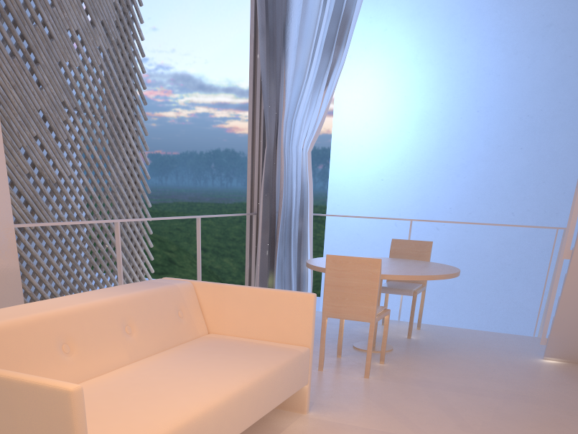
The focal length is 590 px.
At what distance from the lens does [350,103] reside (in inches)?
377

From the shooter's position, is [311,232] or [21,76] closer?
[311,232]

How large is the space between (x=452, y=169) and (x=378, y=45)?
74.8 inches

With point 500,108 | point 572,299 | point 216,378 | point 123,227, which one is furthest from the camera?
point 500,108

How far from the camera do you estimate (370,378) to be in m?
2.07

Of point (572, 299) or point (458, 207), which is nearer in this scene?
point (572, 299)

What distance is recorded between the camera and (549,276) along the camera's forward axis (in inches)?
335

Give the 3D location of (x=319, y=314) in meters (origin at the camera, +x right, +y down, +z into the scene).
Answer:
(0.16, 0.49, 3.22)

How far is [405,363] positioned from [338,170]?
743cm

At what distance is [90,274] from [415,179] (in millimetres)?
5646

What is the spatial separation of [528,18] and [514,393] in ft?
24.9

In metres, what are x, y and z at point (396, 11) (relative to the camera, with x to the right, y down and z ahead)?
(1.38, -2.45, 9.33)

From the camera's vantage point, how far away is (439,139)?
909cm

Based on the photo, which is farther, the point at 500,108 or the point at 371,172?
the point at 371,172

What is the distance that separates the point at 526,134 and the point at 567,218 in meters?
1.18

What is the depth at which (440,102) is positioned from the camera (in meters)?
9.10

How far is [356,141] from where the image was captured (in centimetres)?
954

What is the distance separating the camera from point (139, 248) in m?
5.44

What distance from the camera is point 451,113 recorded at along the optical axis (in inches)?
356

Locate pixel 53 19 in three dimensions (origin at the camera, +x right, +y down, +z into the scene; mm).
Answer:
(-1509, -1165, 4483)

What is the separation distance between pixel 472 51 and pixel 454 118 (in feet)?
2.45

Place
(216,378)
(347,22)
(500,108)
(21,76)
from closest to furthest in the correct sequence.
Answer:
(216,378) → (347,22) → (21,76) → (500,108)

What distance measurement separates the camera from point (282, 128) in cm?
323
